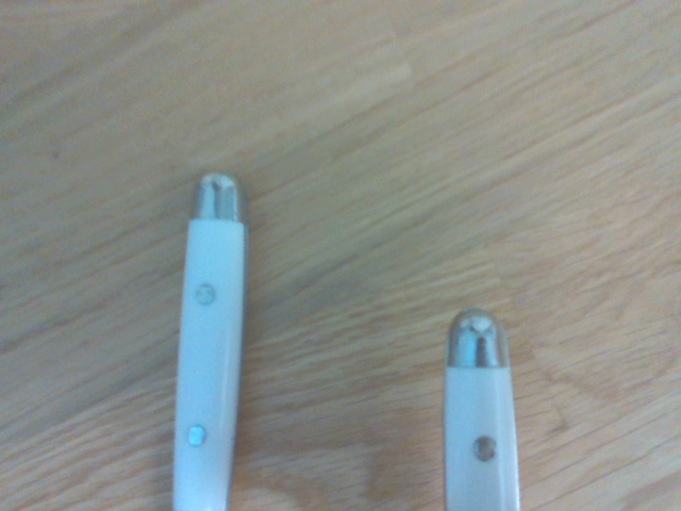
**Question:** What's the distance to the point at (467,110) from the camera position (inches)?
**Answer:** Roughly 7.0 in from the viewpoint.

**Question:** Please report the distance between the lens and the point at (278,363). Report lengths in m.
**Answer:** That's 0.177 m.

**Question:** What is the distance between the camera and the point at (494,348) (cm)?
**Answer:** 14.4 cm from the camera.

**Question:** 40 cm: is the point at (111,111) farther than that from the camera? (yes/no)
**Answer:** no

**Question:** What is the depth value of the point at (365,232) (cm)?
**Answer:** Its depth is about 17.8 cm.

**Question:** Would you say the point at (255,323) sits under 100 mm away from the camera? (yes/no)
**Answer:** no

